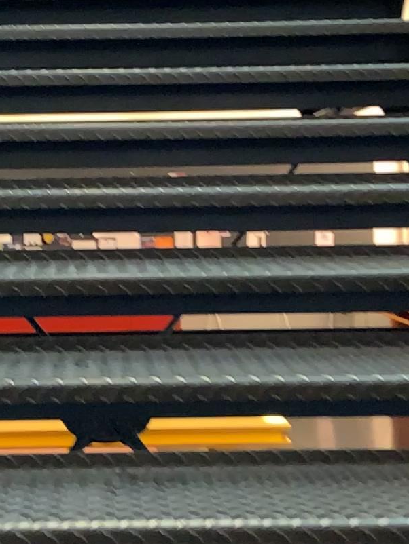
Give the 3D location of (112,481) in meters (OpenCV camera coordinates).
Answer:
(-0.15, 0.35, 1.81)

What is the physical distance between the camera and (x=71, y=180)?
103 inches

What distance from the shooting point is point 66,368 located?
6.46 feet

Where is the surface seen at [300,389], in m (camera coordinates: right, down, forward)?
(0.17, 0.21, 1.96)

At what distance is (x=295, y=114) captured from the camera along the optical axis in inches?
123

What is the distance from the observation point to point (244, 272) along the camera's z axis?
229 centimetres

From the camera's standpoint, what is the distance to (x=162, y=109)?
3122 mm

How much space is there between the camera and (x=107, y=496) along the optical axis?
69.4 inches

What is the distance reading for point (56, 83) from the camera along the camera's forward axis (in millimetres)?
3201

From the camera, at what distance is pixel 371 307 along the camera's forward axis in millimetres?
2261

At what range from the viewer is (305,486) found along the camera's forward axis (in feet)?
5.87
